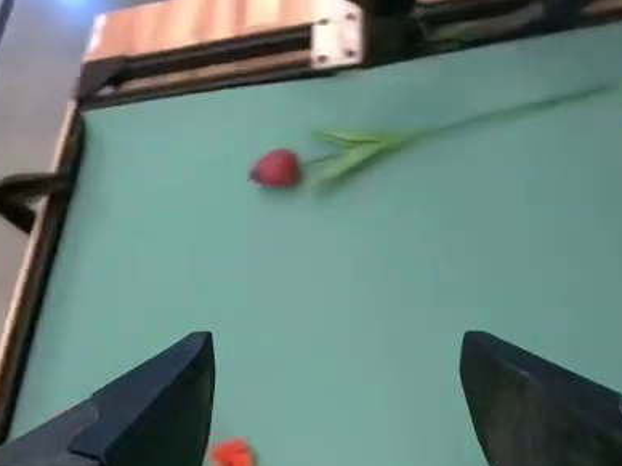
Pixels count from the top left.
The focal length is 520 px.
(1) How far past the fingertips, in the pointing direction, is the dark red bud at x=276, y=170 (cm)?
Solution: 40 centimeters
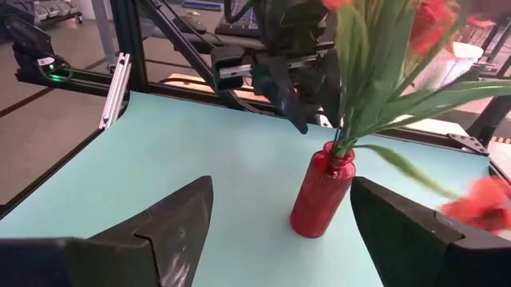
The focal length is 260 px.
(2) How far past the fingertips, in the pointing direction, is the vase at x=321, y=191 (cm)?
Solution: 16 centimeters
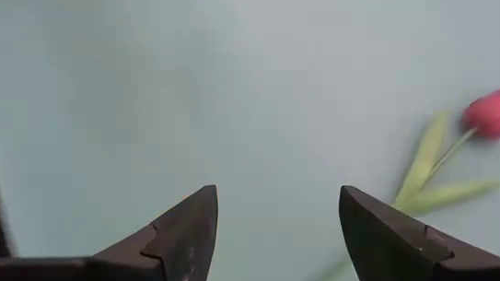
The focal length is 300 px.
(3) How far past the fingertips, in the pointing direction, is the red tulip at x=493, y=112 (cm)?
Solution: 14 centimeters
